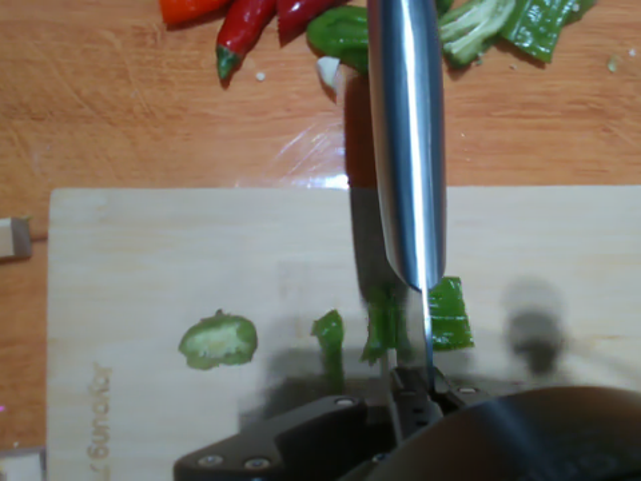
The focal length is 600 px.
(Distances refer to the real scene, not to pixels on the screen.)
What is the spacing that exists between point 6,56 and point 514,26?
0.262 m

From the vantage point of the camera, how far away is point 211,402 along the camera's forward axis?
0.290 meters

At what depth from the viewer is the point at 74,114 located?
0.313 metres

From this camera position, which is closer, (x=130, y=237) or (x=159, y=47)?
(x=130, y=237)

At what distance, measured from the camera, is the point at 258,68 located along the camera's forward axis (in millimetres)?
316

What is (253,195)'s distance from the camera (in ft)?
0.973

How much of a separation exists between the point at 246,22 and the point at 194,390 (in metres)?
0.183

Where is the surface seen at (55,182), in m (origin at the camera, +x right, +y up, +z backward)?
(-0.137, 0.030, -0.311)

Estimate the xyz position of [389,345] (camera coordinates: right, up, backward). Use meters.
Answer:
(0.033, -0.051, -0.291)

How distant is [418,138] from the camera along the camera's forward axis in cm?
18.5

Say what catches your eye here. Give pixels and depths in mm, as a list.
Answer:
- cutting board [146, 267]: 293 mm
- knife [407, 134]: 185 mm
- chili peppers [218, 338]: 291 mm

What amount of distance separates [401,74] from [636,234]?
18.1cm

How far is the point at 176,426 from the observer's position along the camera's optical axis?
0.950 ft

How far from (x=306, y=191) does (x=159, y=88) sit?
0.096 m

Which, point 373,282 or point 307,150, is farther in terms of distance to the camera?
point 307,150

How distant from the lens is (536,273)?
296 mm

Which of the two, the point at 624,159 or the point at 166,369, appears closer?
the point at 166,369

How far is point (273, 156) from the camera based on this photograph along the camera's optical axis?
1.029ft
